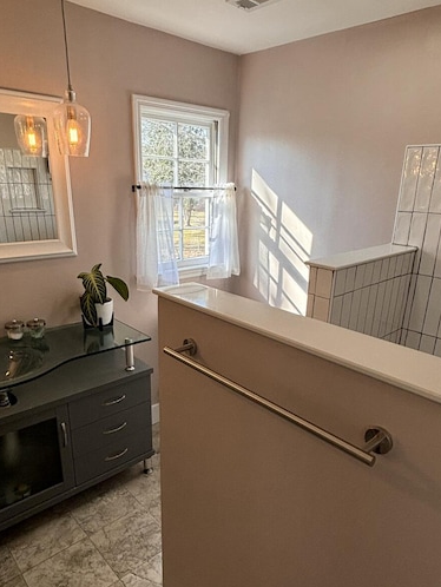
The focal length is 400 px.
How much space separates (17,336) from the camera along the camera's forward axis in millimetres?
2064

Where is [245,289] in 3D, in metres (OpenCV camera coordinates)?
(0.20, -0.01, 3.05)

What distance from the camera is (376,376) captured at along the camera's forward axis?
0.66 meters

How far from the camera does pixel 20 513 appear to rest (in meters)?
1.79

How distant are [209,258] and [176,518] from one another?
189cm

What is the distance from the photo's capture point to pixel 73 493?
6.47ft

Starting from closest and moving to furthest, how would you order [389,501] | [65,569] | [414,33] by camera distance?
[389,501]
[65,569]
[414,33]

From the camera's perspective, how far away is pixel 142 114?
2460 millimetres

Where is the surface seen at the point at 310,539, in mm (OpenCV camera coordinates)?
(205, 560, 855)

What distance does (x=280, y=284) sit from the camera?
9.11ft

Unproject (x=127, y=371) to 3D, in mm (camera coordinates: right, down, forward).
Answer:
(-496, 435, 2135)

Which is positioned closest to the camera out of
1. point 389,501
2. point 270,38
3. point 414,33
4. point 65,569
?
point 389,501

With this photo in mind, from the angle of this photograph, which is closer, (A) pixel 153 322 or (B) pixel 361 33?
(B) pixel 361 33

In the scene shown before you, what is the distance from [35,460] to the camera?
6.22 ft

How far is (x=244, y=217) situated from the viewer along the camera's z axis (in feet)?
9.75

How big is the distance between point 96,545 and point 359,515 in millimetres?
1556

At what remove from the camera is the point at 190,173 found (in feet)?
9.07

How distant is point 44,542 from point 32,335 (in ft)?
3.32

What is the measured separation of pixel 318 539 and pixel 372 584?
13cm

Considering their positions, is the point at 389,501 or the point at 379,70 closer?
the point at 389,501

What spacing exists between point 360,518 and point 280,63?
2.61 meters

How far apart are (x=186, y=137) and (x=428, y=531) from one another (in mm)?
2567

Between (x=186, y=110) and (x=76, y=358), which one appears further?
(x=186, y=110)
